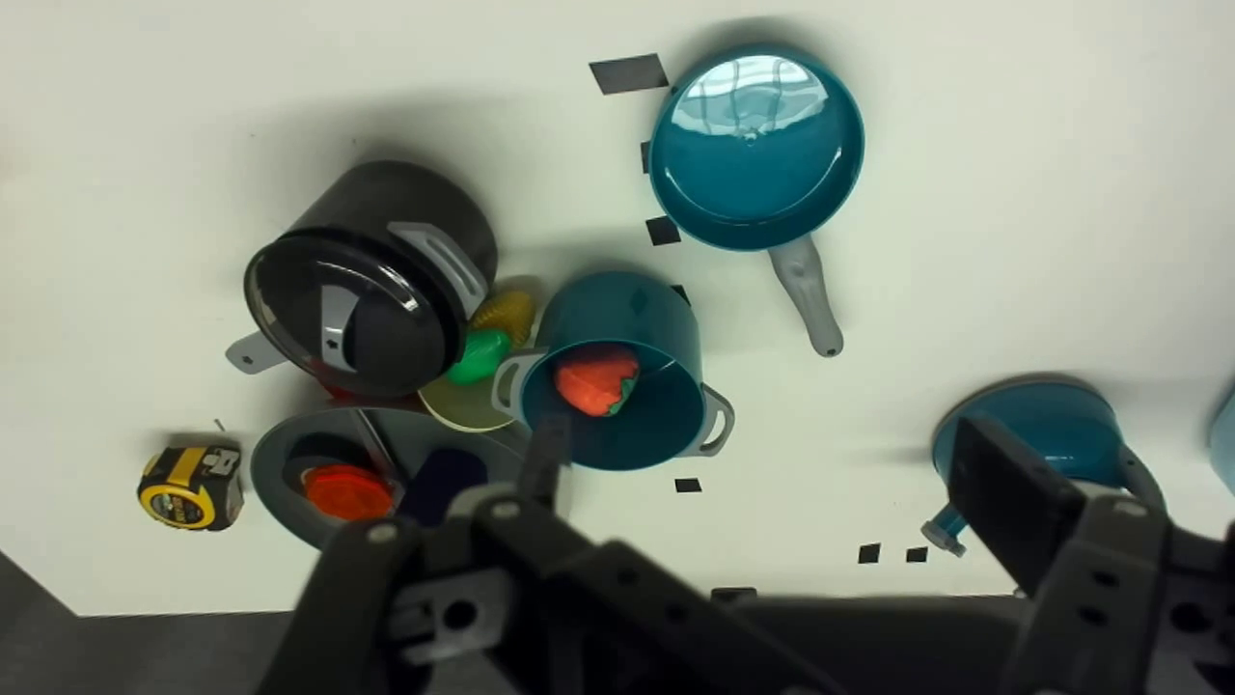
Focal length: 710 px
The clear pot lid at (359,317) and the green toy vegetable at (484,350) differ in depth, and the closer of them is the clear pot lid.
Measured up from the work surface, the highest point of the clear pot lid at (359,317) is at 0.103 m.
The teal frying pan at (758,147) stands 0.026 m high.
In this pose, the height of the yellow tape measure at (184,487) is 0.050 m.
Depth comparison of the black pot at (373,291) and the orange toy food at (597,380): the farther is the orange toy food.
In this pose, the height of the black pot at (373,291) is 0.102 m.
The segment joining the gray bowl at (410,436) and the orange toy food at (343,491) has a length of 0.070 m.
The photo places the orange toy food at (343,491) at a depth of 0.558 m.
